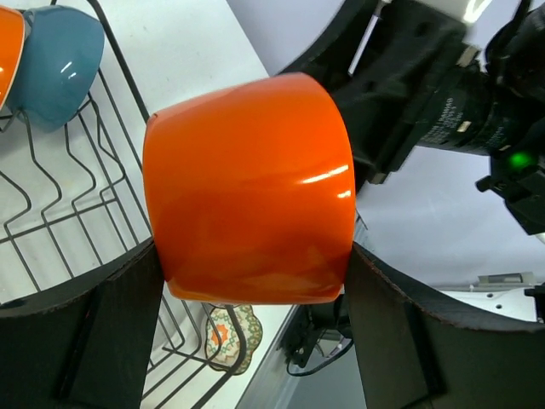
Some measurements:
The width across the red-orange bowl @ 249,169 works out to 7.7 centimetres.
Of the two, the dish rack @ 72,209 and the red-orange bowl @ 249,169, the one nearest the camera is the red-orange bowl.
